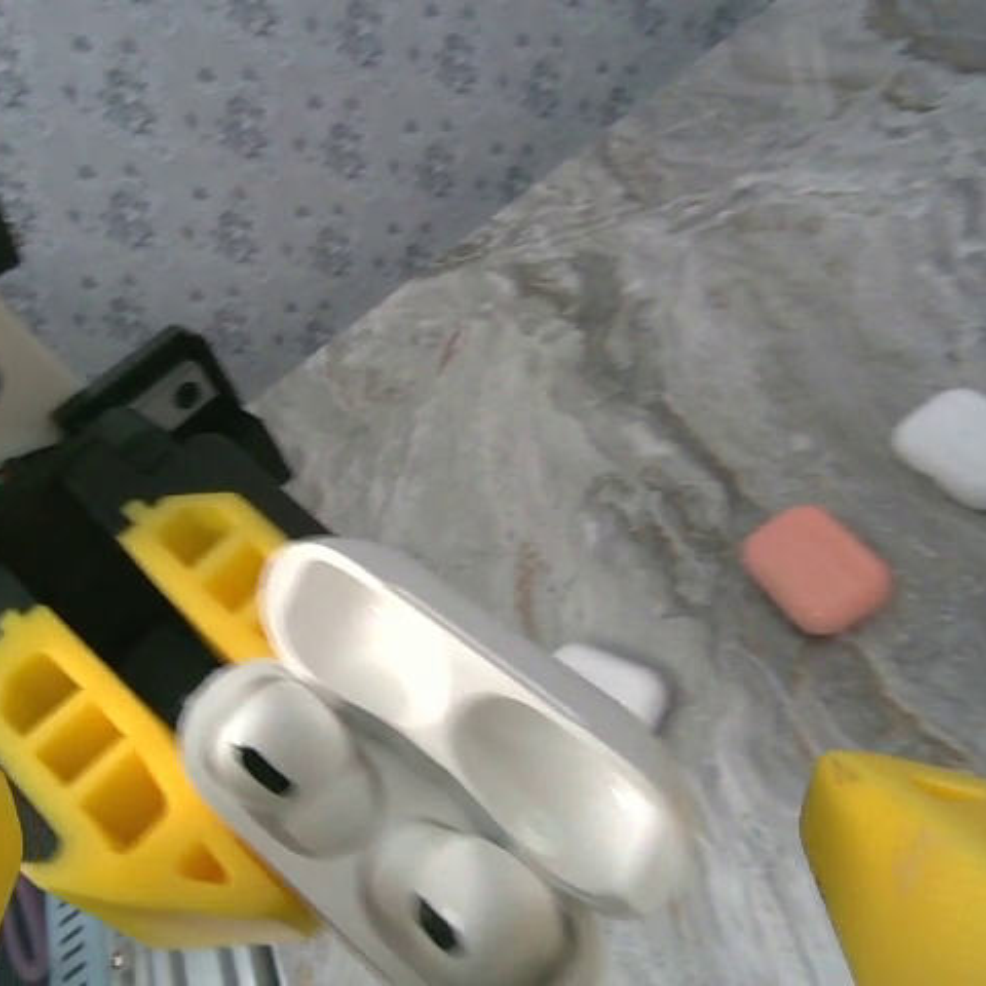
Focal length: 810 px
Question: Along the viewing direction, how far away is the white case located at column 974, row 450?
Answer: 34.5 centimetres

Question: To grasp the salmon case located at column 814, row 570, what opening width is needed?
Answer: 5.9 centimetres

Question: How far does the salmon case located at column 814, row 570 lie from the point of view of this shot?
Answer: 35.0 centimetres

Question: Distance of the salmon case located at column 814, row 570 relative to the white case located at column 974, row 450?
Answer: 8.5 centimetres

